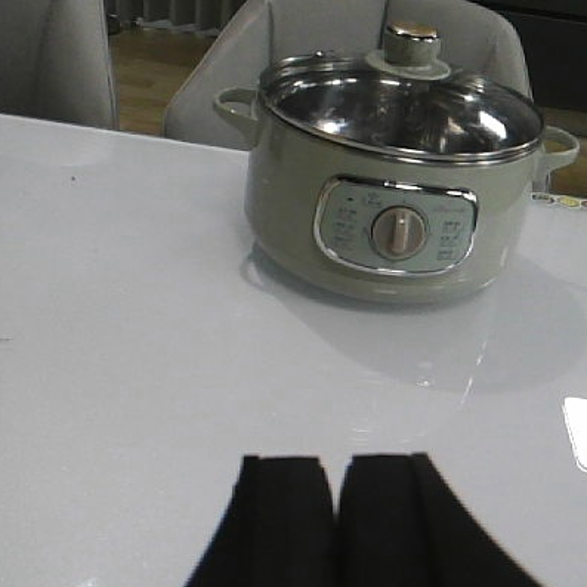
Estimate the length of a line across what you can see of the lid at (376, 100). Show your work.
Real size ~ 23.2 cm
Edges: (260, 80), (541, 129)
Size in pixels = sqrt((541 - 260)**2 + (129 - 80)**2) = 285 px
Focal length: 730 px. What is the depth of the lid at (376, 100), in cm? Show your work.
Depth = focal length * real size / size in pixels = 730 * 23.2 / 285 = 59.4 cm
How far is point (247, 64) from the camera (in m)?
0.92
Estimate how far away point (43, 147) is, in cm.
77.9
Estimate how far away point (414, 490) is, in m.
0.10
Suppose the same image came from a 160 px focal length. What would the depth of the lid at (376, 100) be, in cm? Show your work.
Depth = focal length * real size / size in pixels = 160 * 23.2 / 285 = 13.0 cm
